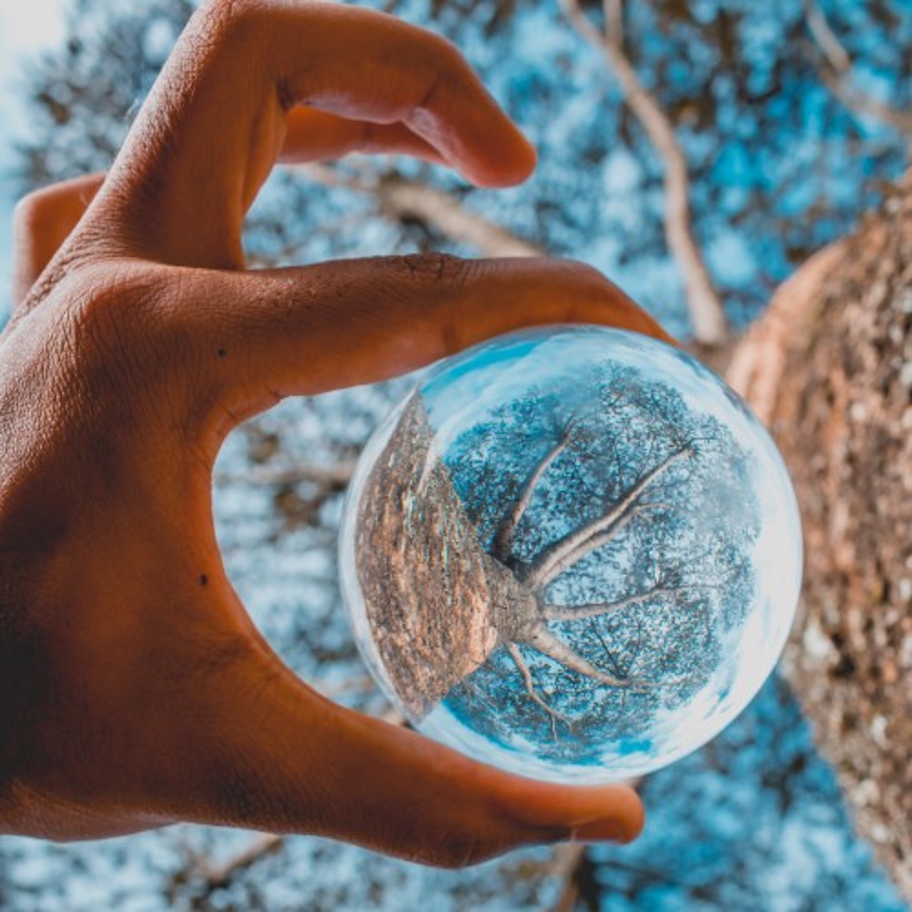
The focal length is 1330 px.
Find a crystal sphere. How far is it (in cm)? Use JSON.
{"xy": [571, 553], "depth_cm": 22.3}
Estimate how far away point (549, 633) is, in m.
0.225
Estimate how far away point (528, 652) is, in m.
0.226
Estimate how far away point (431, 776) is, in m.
0.240
